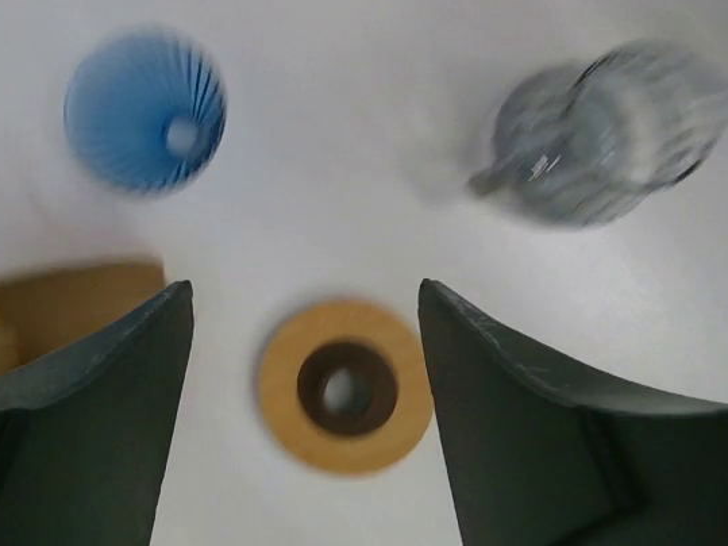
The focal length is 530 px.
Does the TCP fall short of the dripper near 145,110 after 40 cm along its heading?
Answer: no
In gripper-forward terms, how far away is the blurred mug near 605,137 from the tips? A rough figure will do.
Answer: The gripper's remaining advance to be level with the blurred mug near 605,137 is 12 cm.
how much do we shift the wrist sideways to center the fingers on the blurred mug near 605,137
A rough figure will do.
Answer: In the left-right direction, the blurred mug near 605,137 is displaced from the claw by 15 cm right.
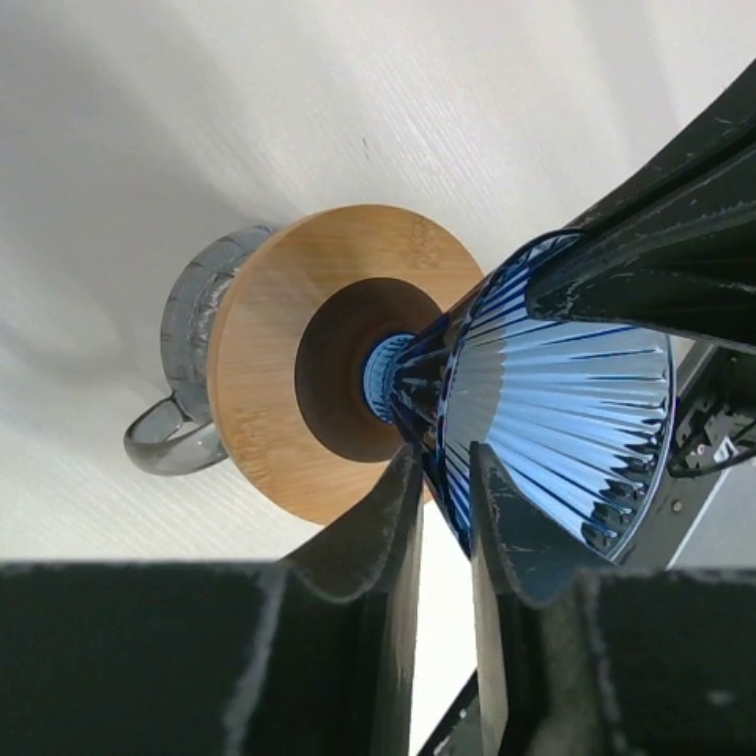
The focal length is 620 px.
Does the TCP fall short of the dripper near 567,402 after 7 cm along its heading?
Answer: no
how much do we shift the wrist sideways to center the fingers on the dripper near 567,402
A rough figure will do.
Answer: In the left-right direction, the dripper near 567,402 is displaced from the claw by 4 cm right.
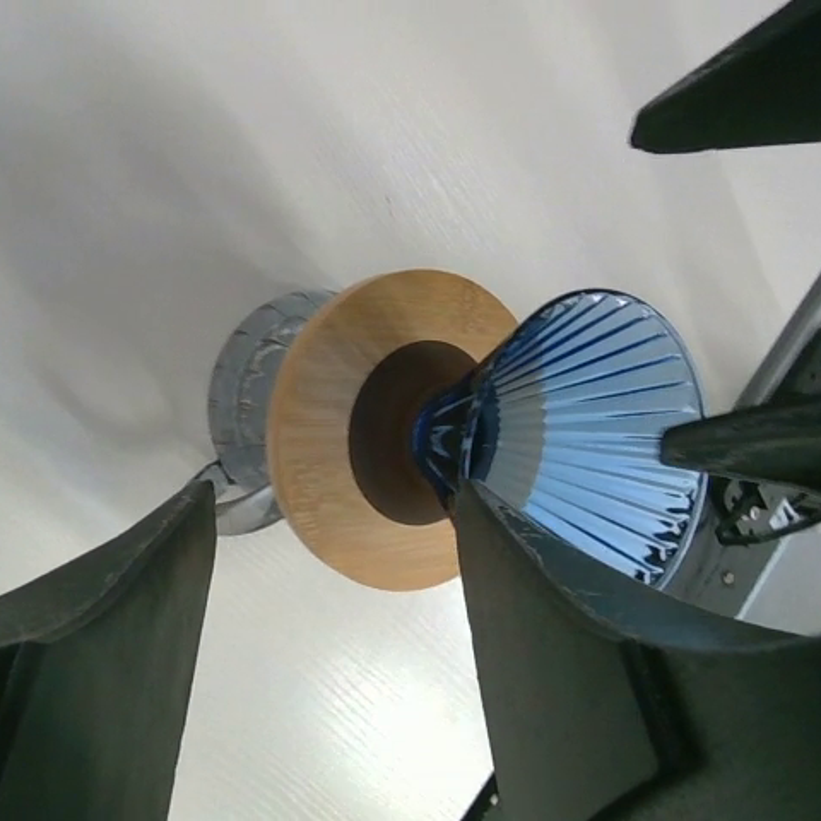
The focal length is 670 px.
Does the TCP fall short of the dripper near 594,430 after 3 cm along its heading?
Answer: yes
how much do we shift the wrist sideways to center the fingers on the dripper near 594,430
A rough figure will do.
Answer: In the left-right direction, the dripper near 594,430 is displaced from the claw by 9 cm right.
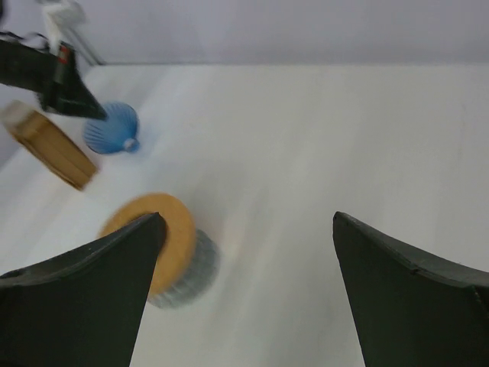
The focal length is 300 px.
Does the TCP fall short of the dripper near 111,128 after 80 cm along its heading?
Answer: no
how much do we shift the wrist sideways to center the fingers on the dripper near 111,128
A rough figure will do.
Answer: In the left-right direction, the dripper near 111,128 is displaced from the claw by 23 cm left.
